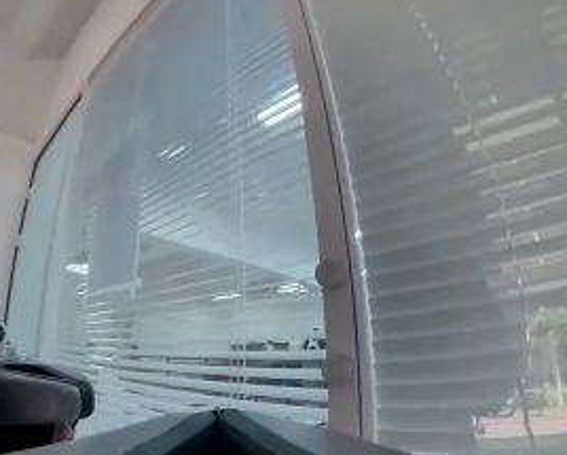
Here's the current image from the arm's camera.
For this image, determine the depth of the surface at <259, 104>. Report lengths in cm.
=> It's about 50cm away.
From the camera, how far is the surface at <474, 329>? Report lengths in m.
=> Its depth is about 0.24m.
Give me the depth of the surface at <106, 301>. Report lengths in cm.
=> Looks like 63cm.
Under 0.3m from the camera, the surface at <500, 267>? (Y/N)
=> Y
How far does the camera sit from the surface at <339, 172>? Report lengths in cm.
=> Somewhere near 35cm.
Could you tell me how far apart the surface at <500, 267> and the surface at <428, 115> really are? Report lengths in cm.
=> Estimated: 16cm.
